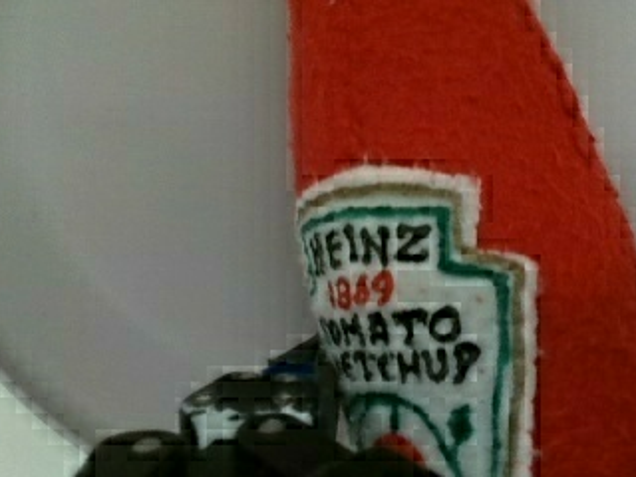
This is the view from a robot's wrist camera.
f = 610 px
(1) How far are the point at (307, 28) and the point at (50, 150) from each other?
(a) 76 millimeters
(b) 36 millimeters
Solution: (a)
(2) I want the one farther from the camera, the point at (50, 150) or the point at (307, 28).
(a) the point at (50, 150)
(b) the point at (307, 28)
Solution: (a)
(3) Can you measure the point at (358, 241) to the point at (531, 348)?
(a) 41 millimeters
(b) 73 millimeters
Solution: (a)
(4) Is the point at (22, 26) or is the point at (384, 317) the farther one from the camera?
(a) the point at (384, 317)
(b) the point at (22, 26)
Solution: (b)
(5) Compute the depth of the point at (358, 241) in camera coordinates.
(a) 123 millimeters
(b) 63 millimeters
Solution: (a)
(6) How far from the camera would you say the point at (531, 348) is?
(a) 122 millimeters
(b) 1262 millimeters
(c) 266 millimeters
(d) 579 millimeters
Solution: (a)
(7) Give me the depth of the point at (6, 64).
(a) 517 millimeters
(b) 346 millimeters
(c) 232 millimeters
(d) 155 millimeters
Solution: (d)
